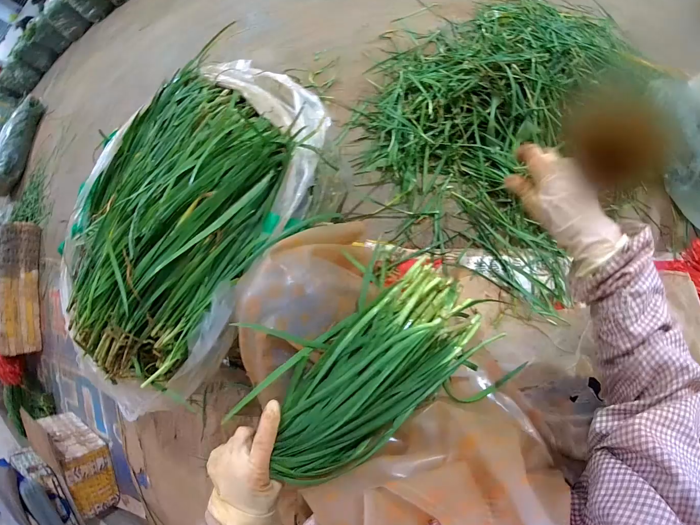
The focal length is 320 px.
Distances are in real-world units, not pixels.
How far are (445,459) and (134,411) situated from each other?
17.52 inches

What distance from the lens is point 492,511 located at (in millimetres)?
160

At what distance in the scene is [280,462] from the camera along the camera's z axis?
0.260 metres

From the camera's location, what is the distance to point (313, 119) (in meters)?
0.432

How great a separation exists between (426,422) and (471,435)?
0.060 meters

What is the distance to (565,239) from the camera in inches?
9.54

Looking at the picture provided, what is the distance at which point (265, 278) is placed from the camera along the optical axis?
0.287m

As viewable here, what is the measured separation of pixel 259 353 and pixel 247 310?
41mm

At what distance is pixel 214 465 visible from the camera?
25.6 cm

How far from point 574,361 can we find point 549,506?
328 millimetres

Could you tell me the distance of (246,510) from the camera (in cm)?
23.6

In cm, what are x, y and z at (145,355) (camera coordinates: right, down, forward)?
(-30.6, 13.1, 37.8)

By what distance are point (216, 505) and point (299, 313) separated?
0.254 meters

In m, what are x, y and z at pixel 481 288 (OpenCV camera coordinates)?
(0.272, 0.053, 0.609)

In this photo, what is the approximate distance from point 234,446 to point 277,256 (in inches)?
7.96

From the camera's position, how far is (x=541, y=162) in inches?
10.69

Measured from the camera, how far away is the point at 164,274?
13.77 inches

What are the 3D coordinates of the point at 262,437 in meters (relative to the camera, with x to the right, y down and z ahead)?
(-0.086, 0.163, 0.257)
